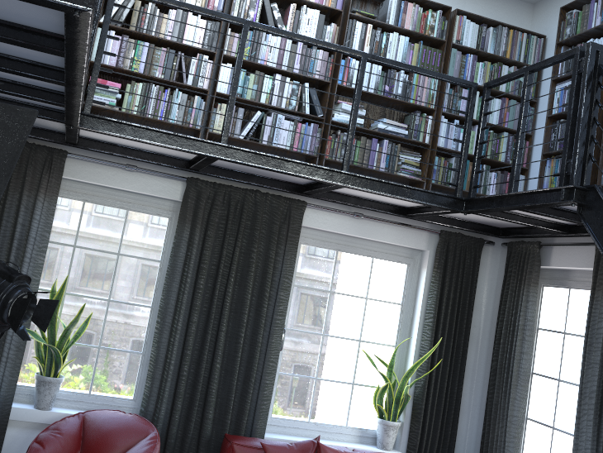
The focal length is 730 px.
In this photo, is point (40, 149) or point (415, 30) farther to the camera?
point (415, 30)

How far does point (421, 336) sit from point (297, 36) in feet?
8.72

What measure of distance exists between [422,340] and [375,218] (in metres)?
1.06

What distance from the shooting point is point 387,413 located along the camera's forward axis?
586 cm

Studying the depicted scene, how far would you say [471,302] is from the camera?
6.00m

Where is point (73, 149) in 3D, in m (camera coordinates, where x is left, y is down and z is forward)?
(1.63, -0.55, 5.19)

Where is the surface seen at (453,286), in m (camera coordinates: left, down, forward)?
(-1.23, 0.48, 6.00)

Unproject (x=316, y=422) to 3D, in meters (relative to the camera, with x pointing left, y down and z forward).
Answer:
(-0.12, 1.53, 5.85)

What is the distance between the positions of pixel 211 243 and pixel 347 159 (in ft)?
4.08

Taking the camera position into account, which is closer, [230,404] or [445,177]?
[230,404]

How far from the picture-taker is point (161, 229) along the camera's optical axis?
551cm

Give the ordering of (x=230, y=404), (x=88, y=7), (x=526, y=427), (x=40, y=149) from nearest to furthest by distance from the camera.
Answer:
(x=88, y=7) < (x=40, y=149) < (x=230, y=404) < (x=526, y=427)

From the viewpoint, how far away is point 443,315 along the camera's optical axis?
595 centimetres

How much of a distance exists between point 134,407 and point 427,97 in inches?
128

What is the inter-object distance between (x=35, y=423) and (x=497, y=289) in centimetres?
373

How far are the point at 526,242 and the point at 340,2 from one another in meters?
2.36

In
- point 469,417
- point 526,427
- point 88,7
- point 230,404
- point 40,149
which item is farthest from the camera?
point 469,417

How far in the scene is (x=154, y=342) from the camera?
5288 millimetres

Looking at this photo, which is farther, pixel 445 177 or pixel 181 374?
pixel 445 177

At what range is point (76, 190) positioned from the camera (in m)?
5.31

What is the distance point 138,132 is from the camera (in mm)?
4419

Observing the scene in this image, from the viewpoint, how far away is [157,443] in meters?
4.68

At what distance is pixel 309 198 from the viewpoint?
5726 millimetres
